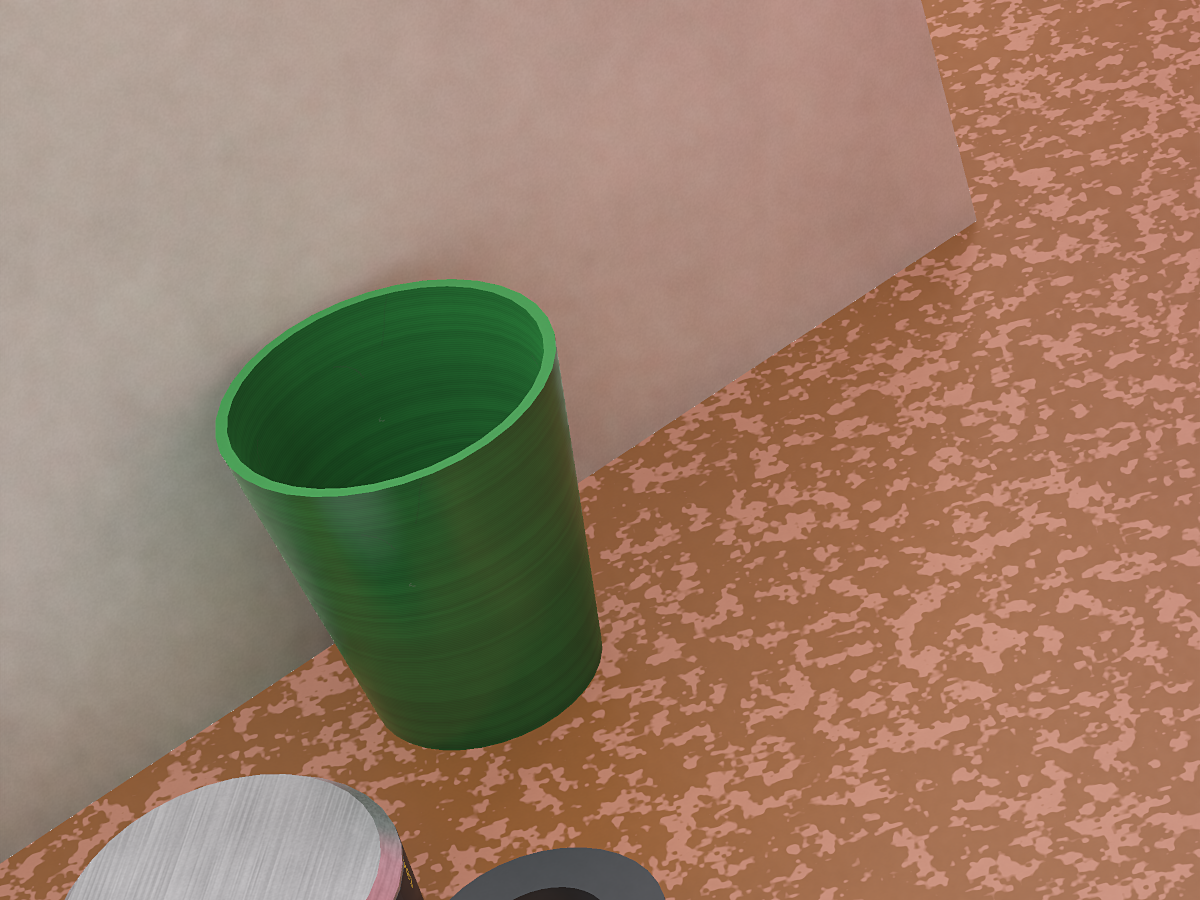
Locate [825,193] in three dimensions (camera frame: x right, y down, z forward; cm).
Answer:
(6.1, -6.9, 112.8)

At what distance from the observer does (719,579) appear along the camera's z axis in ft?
3.494

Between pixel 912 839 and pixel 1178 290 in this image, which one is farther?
pixel 1178 290

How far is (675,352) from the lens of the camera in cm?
111.8

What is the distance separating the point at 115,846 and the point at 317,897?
61 mm

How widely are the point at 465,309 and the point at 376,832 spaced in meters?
0.144

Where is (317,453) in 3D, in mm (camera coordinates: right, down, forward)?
(-71, 1, 1047)

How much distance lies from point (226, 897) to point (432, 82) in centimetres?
21.5

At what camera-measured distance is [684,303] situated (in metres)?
1.113

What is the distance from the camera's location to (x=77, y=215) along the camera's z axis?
993mm

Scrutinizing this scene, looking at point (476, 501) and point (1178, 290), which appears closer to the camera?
point (476, 501)

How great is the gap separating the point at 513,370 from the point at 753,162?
111mm

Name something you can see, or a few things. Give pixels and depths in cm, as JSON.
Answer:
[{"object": "cup", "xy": [445, 543], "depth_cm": 98.8}]

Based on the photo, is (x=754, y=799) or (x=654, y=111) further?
(x=654, y=111)

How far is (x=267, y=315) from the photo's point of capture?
103.6 centimetres

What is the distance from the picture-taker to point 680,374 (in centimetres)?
112.2

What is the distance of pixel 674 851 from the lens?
986 millimetres

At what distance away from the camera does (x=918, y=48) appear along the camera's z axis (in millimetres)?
1129
